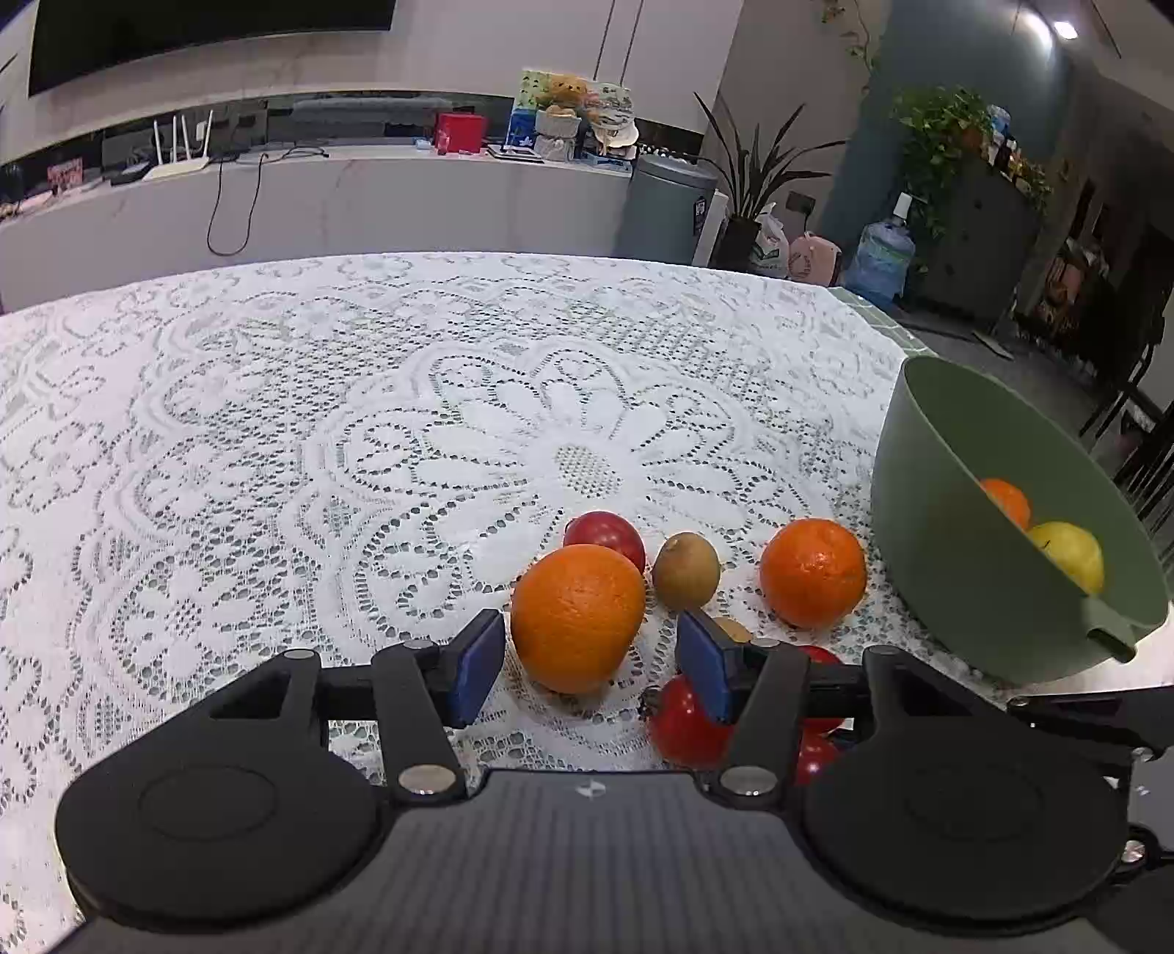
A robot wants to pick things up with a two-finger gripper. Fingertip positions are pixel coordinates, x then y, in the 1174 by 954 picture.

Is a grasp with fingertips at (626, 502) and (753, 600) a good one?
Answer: No

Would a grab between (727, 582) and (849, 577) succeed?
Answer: Yes

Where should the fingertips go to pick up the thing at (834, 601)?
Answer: [[740, 545], [861, 640]]

